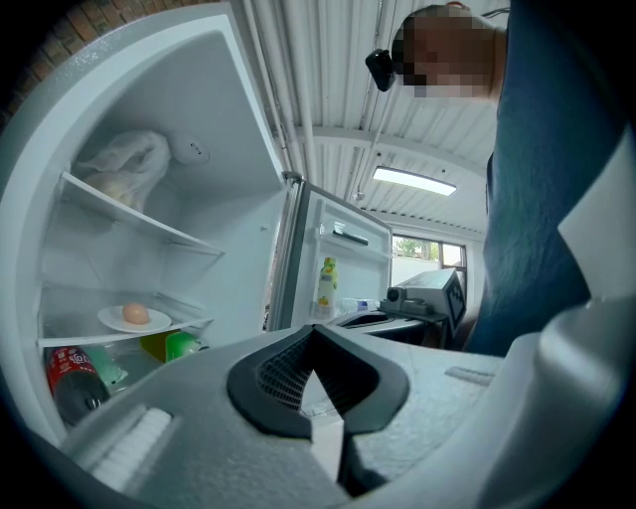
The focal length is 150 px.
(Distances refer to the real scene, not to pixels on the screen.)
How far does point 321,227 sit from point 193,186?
0.452m

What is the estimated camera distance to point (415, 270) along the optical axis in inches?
118.55

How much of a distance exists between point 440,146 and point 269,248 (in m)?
2.341

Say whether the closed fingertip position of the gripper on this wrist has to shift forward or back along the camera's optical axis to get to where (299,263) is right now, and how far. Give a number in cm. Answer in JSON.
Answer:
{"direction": "forward", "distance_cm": 29.4}

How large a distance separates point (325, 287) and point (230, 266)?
28.1 centimetres

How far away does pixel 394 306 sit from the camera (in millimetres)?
177

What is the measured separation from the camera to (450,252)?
3060 millimetres

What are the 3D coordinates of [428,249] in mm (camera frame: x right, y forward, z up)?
(2653, 3079, 92)

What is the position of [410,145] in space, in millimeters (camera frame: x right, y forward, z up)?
(1105, 1371, 1265)

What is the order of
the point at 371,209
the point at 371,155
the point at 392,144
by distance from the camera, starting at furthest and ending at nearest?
the point at 371,209 > the point at 371,155 > the point at 392,144

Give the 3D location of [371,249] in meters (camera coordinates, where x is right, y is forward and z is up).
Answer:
(0.210, 0.561, 0.015)

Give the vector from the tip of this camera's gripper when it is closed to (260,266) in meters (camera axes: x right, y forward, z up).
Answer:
(-0.165, 0.294, 0.014)

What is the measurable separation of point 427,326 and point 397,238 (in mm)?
3536

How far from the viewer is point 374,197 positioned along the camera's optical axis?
2.715 metres

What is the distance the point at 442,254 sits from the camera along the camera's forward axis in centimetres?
301.8

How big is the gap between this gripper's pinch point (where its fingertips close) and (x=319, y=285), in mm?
266

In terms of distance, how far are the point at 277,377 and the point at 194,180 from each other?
1.827 feet

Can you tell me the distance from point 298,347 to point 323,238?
1.193ft

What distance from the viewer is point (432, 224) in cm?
300.4

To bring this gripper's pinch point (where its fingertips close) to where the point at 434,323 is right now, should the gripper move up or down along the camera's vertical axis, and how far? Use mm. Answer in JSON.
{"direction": "down", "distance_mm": 20}

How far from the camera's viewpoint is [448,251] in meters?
3.069

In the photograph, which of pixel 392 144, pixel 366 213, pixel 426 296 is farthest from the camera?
pixel 392 144

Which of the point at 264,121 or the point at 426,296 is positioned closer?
the point at 426,296

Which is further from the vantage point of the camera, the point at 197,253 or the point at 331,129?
the point at 331,129

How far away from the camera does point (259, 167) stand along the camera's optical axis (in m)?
0.347

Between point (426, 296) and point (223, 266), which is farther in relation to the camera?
point (223, 266)

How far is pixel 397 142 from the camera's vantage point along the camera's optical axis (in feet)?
4.532
